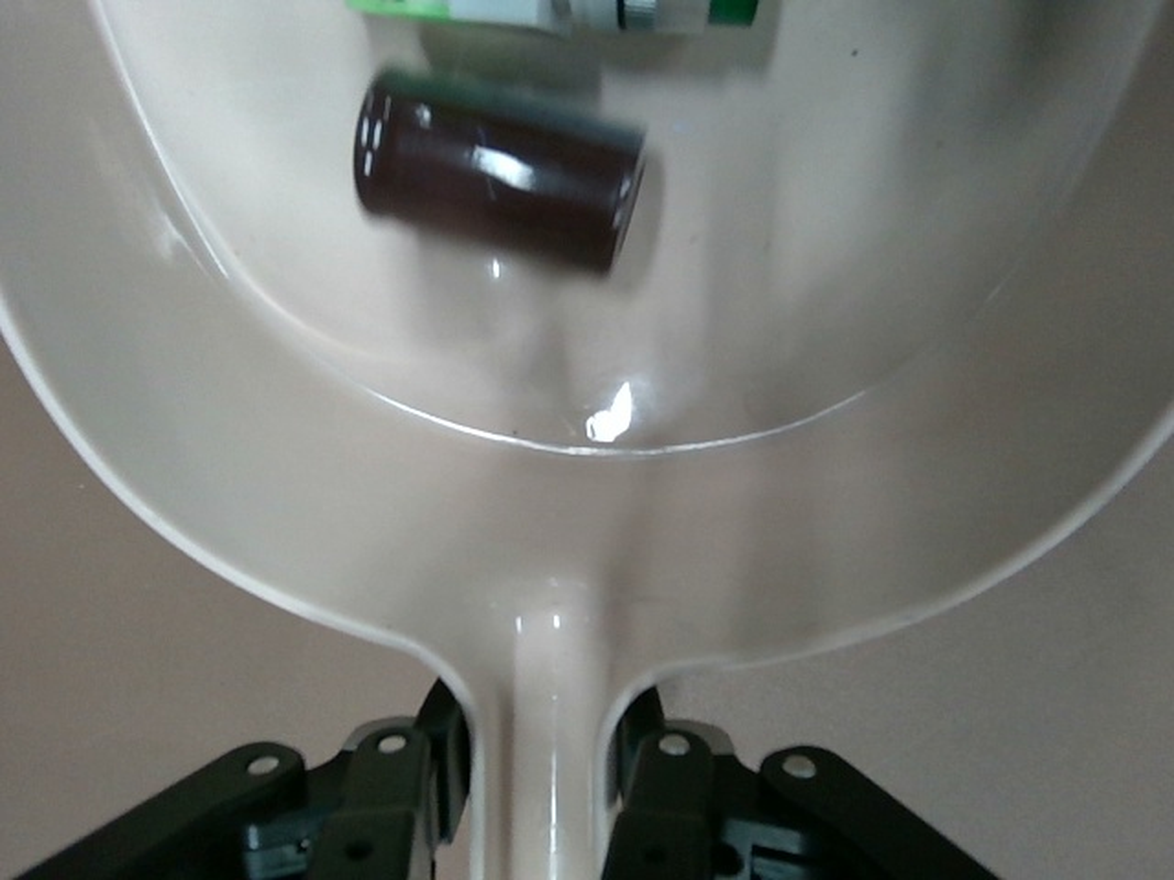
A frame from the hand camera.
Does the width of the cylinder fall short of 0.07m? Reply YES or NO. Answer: YES.
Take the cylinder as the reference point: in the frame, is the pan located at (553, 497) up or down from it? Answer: Down.
